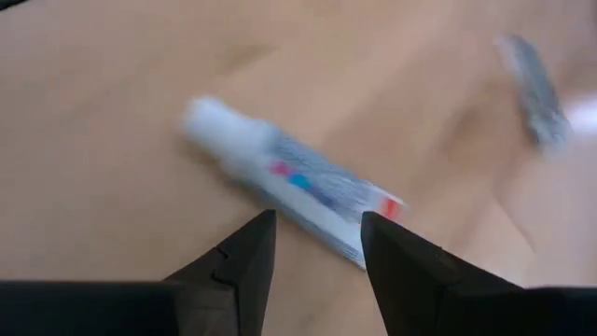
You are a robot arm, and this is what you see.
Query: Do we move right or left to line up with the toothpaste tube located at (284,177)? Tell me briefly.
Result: Relative to the end effector, the toothpaste tube located at (284,177) falls on the left.
